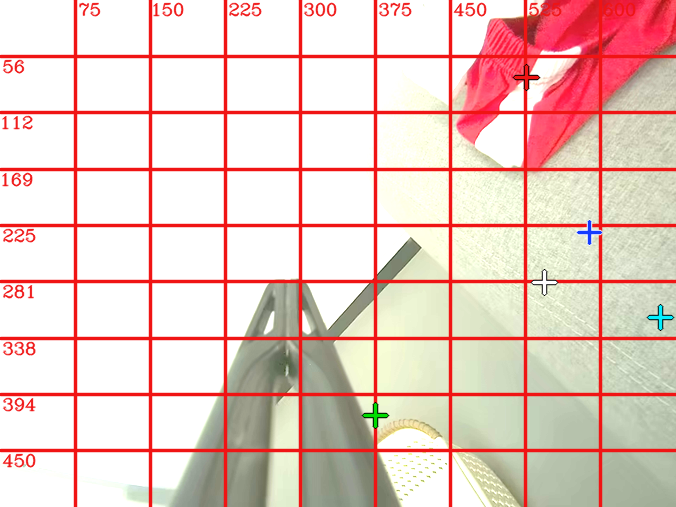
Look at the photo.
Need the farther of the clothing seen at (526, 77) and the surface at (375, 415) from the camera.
The surface at (375, 415).

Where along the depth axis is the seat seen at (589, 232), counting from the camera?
Approximately 18.3 centimetres.

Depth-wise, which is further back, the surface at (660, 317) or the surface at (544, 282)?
The surface at (544, 282).

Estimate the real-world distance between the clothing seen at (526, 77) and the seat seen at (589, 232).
Approximately 8.6 centimetres.

